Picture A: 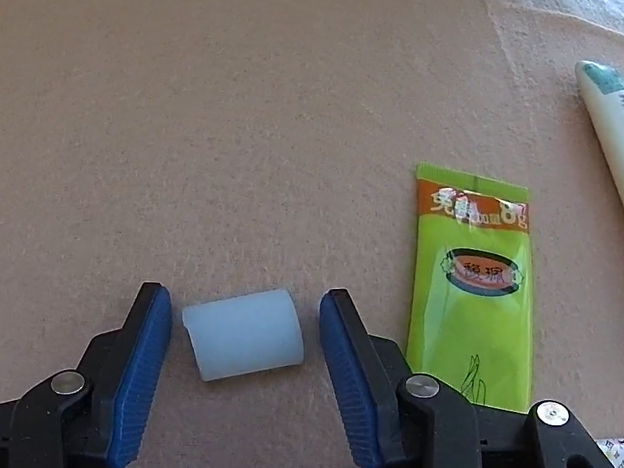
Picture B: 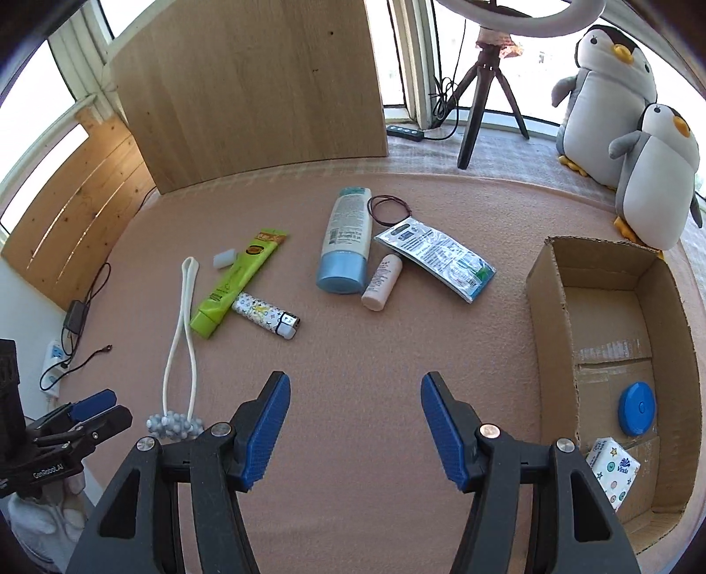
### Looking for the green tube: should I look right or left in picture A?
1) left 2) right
2) right

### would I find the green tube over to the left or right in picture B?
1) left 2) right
1) left

